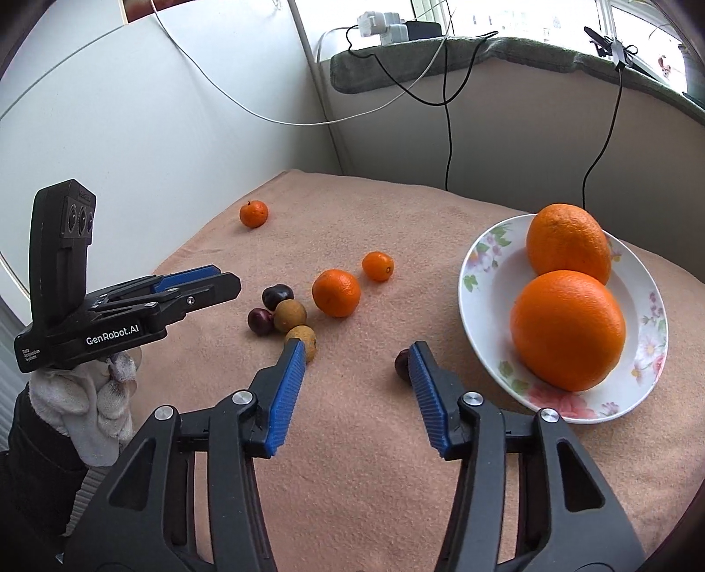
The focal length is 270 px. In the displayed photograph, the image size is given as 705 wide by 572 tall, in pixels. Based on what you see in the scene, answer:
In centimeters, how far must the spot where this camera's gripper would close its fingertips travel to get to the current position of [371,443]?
6.3

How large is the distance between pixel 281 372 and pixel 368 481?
9.5 centimetres

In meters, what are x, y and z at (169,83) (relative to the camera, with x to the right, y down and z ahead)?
(-0.264, -0.278, 0.243)

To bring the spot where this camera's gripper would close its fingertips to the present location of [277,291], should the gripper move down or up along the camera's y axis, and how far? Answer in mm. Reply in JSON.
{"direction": "up", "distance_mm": 25}

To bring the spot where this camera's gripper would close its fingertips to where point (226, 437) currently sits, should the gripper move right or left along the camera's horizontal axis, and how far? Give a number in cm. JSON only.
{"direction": "left", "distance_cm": 3.4}

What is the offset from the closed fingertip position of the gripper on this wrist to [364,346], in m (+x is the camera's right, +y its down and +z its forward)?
(0.006, 0.013, 0.063)

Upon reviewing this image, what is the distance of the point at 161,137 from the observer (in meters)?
0.273

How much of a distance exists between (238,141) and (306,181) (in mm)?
139

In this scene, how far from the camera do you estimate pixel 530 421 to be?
2.46 inches

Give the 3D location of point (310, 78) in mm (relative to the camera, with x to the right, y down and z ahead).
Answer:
(-87, -400, 432)

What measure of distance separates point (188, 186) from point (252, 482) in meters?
0.414

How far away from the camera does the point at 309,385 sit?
0.178 metres

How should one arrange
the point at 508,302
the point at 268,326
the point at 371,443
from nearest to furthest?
the point at 371,443, the point at 508,302, the point at 268,326

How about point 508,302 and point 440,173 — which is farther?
point 440,173

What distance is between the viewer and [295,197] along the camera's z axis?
0.383 m

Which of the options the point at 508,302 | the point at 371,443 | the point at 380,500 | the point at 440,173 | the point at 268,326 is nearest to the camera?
the point at 380,500

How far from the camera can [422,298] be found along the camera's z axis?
0.208m

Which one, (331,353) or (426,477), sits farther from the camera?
(331,353)

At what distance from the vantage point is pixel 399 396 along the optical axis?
0.160 m

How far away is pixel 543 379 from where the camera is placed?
11.8 centimetres

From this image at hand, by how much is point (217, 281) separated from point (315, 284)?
7.5 centimetres

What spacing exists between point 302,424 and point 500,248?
0.639ft

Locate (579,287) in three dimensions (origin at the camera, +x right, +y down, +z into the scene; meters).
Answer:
(0.115, 0.005, 0.104)

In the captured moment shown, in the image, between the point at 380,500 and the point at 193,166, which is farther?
the point at 193,166

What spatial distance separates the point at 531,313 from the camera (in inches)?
4.80

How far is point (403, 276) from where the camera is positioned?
228 mm

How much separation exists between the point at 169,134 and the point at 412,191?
1.152 ft
